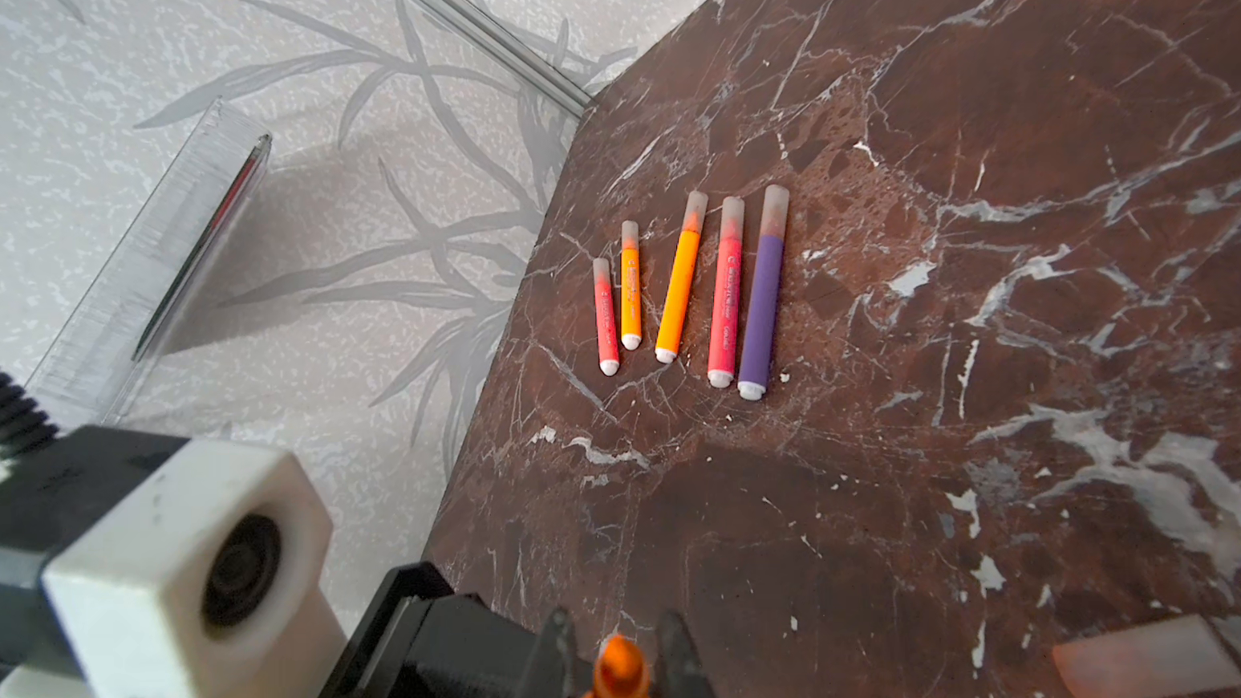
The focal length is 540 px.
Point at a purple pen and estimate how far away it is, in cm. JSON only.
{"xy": [774, 208], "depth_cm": 34.5}
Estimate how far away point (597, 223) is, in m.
0.60
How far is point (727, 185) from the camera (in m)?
0.42
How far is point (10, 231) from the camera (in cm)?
53.0
